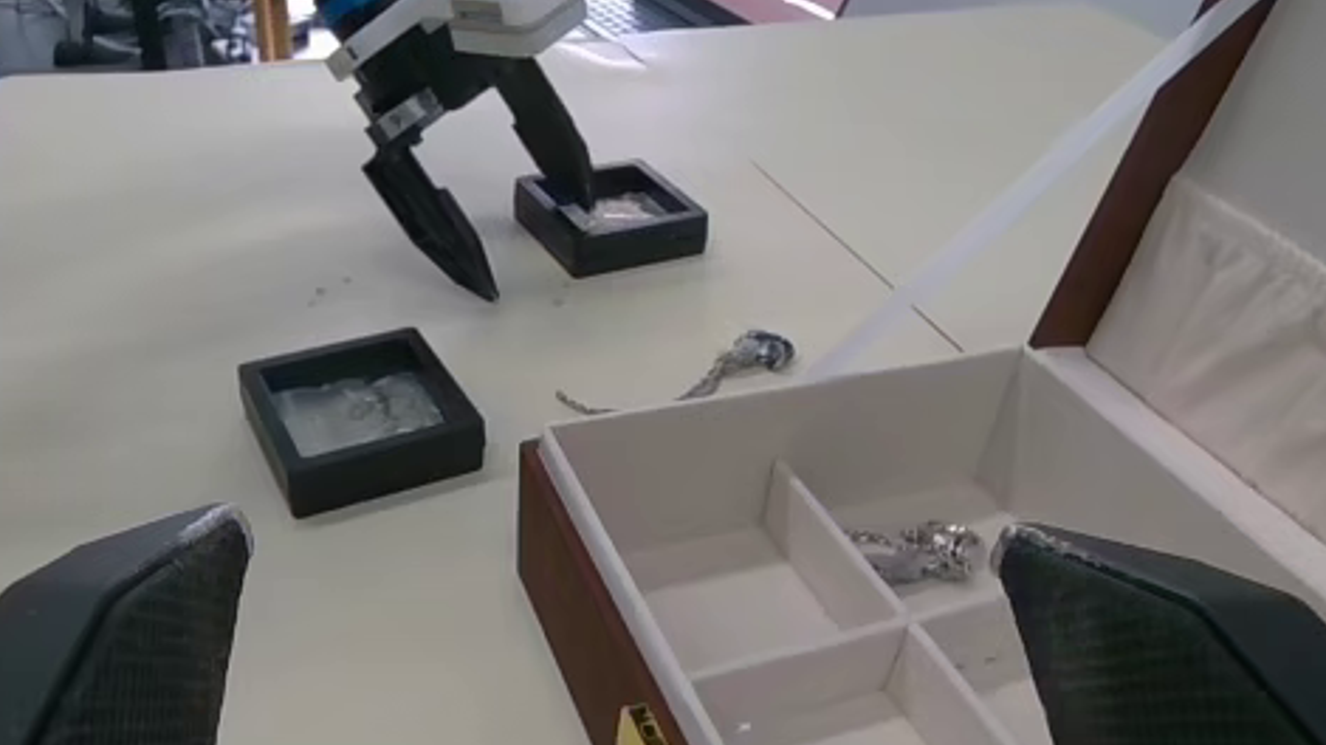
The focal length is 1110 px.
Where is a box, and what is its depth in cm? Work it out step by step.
Position in the image: (365, 472)
Edge pixels: (260, 445), (462, 391)
Span in pixels = √((462 - 260)² + (445 - 391)²) = 209 px
Physical span ≈ 7.1 cm
Depth = focal length · physical span / span in pixels = 1110 · 7.1 / 209 = 37.7 cm
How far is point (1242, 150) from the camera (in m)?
0.310
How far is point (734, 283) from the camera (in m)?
0.493
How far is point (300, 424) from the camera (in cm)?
38.5
